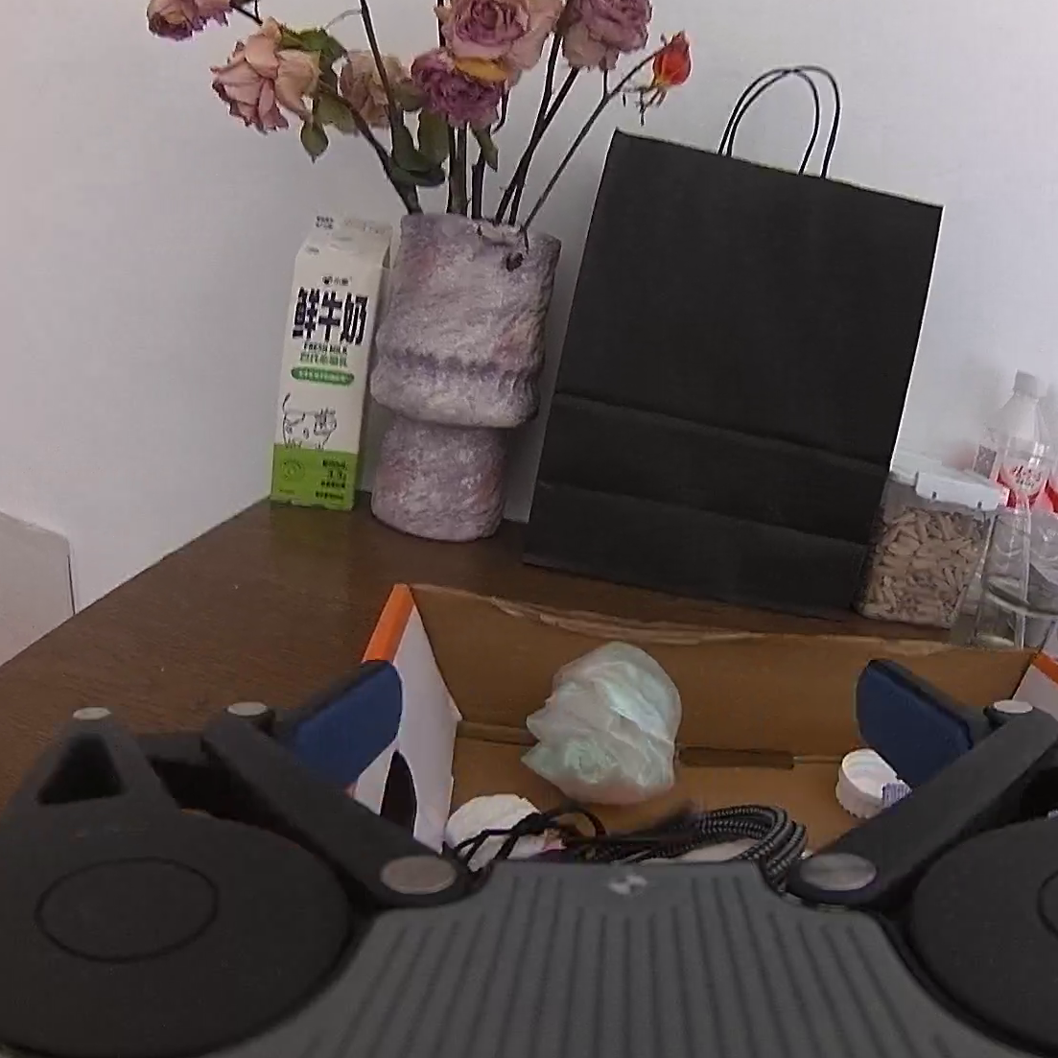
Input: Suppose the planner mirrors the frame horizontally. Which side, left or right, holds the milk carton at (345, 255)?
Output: right
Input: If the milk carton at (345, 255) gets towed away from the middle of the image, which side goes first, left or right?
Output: left
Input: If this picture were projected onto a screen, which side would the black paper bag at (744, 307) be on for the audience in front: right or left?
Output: right
